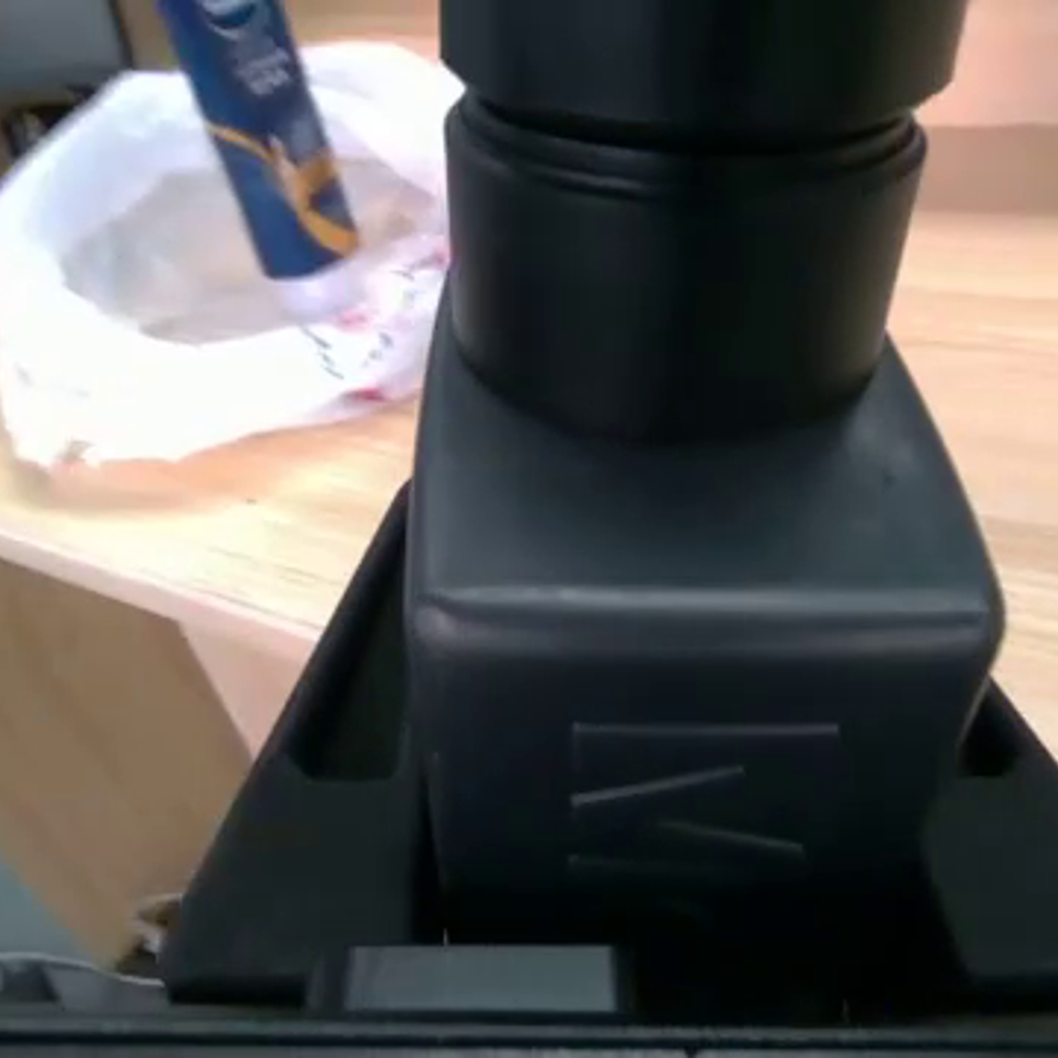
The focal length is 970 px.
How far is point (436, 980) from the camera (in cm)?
6.1
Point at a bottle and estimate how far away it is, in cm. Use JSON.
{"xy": [277, 218], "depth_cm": 49.7}
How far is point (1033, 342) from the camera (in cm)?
38.5
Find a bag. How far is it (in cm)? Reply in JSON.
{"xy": [160, 362], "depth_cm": 45.2}
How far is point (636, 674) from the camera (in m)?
0.059
